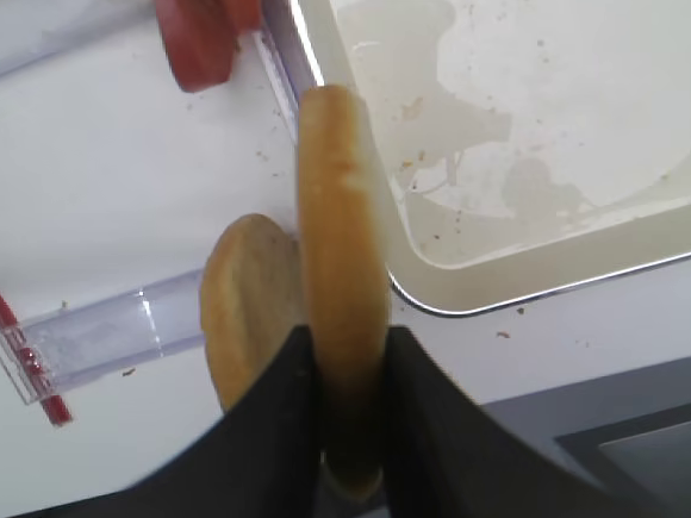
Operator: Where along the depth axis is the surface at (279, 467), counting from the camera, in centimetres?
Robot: 7.0
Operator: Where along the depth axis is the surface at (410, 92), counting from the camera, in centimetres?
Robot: 22.4
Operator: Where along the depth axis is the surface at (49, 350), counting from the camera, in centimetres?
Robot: 28.4
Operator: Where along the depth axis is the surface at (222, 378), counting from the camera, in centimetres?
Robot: 17.0
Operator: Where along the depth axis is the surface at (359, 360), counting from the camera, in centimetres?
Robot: 10.3
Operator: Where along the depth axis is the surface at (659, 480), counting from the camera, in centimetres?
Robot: 45.5
